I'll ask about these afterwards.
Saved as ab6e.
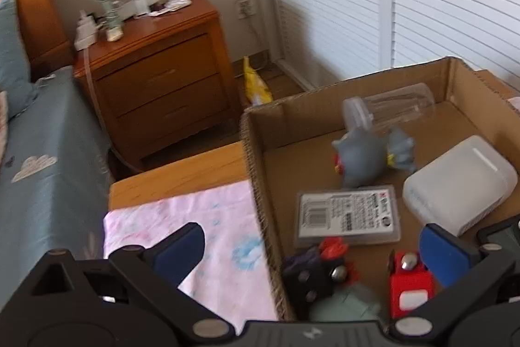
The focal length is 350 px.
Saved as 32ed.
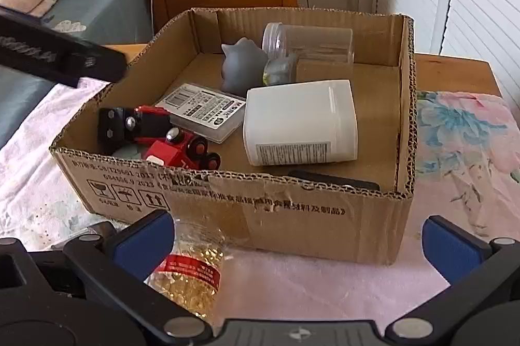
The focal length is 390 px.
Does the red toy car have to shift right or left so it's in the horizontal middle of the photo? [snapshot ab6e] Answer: Left
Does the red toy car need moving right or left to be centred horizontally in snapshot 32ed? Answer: Right
